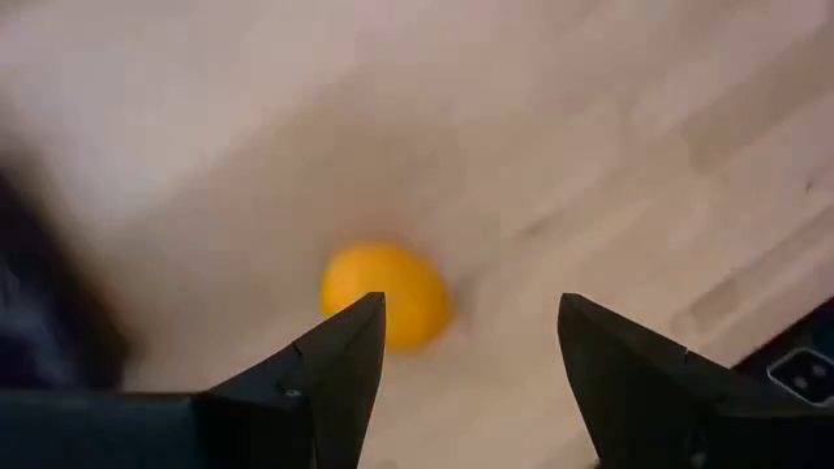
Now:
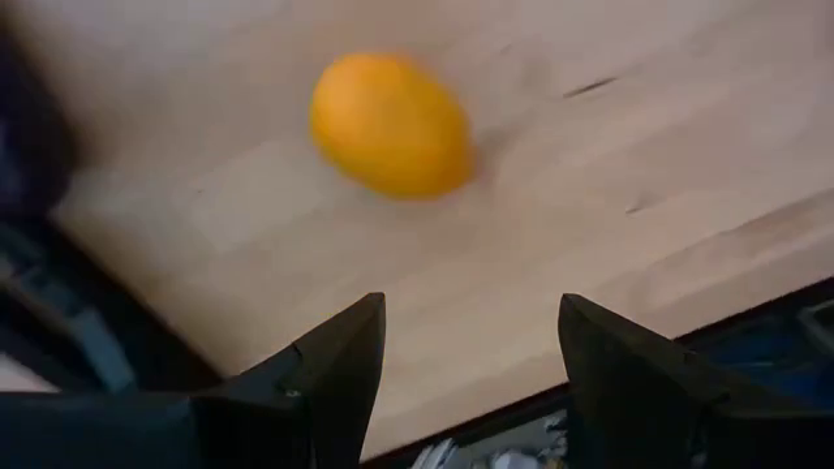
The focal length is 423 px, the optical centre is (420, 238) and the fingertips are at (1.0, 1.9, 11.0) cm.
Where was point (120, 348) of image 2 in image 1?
out of view
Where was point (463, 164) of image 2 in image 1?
[446, 314]
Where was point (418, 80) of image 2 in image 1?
[400, 257]
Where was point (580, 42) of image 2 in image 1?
[518, 196]
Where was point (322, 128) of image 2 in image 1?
[329, 305]
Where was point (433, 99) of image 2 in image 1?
[413, 270]
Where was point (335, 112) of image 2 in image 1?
[338, 292]
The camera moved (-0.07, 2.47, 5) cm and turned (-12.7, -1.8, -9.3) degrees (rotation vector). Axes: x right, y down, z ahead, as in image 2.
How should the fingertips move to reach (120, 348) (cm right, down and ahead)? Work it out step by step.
Match in image 1: out of view, so can't triangulate
Depth ≈ 23.3 cm
Right of the camera ≈ -16.8 cm
Down from the camera ≈ 6.1 cm
Offset = (right, down, depth) − fingertips = (-16.8, 6.1, 23.3) − (1.0, 1.9, 11.0) = (-17.8, 4.2, 12.3) cm
Between the fingers? no
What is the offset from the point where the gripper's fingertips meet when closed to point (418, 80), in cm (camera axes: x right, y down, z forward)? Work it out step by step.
Match in image 1: (400, 257)
Lens distortion: small
With the camera's turn undone = (400, 257) rotated by (12.7, 1.8, 9.3) degrees = (418, 160)
Disparity in y = 160 − 80 = 80 px
Pixels from centre = 160 − 238 = -78 px
Depth = (focal length × move down − pixels from centre × move ahead) / disparity = (423 × 2.47 − (-78) × 5) / 80 = (1044.81 − (-390)) / 80 = 1434.81 / 80 = 17.9 cm
Right of the camera = (x − centre x) × depth / focal length = (418 − 420) × 17.9 / 423 = -0.1 cm
Down from the camera = (y − centre y) × depth / focal length = (80 − 238) × 17.9 / 423 = -6.7 cm
Offset = (right, down, depth) − fingertips = (-0.1, -6.7, 17.9) − (1.0, 1.9, 11.0) = (-1.1, -8.6, 6.9) cm
Between the fingers? no
